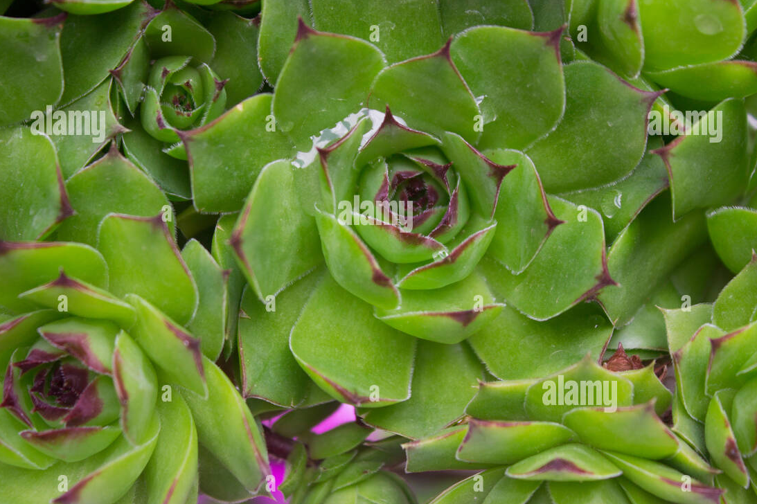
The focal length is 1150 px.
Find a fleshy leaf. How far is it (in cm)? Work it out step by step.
Location: (334, 349)
Edge pixels: (304, 307), (406, 399)
Size in the image = sqrt((406 - 304)^2 + (399 - 307)^2) = 137 px
True size ≈ 2.9 cm
Distance = focal length * true size / size in the image = 1150 * 2.9 / 137 = 24.3 cm
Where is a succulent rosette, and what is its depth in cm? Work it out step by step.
Location: (570, 448)
Edge pixels: (408, 451), (689, 445)
Size in the image = sqrt((689 - 408)^2 + (451 - 445)^2) = 281 px
True size ≈ 5.6 cm
Distance = focal length * true size / size in the image = 1150 * 5.6 / 281 = 22.9 cm
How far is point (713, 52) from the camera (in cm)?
23.9
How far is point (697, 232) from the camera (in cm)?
25.3
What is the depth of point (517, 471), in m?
0.228
